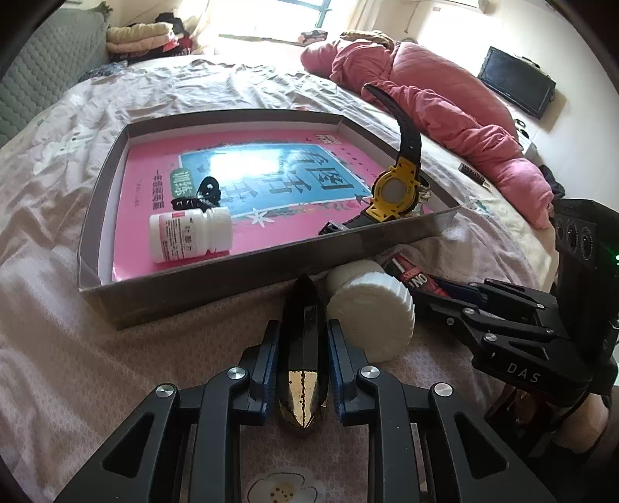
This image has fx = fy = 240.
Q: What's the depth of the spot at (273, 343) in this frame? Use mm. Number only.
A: 98
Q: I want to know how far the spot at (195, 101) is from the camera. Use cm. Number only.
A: 31.9
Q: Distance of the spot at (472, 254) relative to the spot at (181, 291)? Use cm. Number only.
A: 26.9
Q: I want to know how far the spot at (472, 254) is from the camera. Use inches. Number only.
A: 8.5
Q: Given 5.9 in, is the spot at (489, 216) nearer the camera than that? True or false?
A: False.
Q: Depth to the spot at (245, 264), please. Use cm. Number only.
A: 10.7
